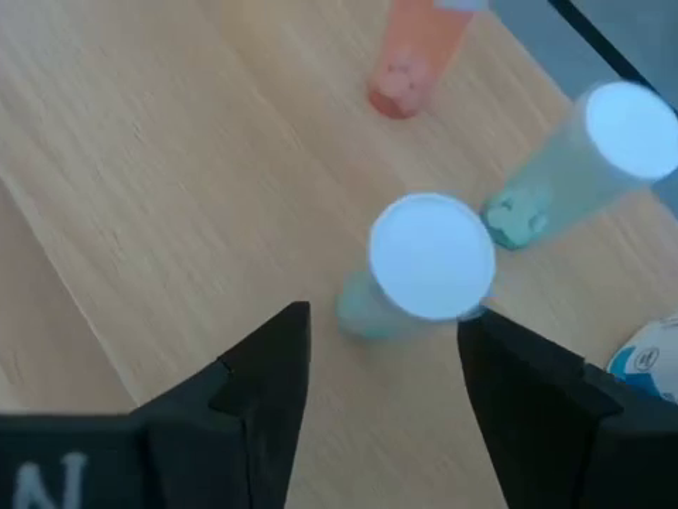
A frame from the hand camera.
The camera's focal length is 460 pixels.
A point further along the ray from the round white cap at x=633, y=127 past the orange bottle at x=425, y=27 lies on which side of the orange bottle at x=425, y=27, left or right? left
Measured horizontally, which side edge of the photo is a longer distance from the round white cap at x=633, y=127: right or left? left
